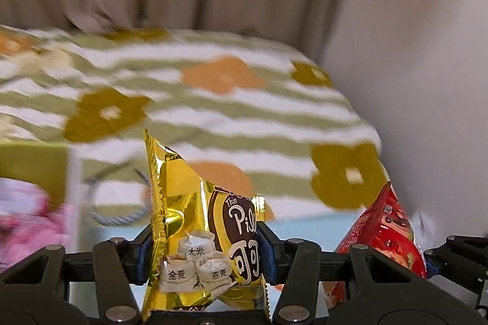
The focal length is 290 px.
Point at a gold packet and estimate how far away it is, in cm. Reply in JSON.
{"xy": [204, 255], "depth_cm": 11.7}
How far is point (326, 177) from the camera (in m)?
0.713
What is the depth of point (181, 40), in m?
1.042
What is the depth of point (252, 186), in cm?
66.9
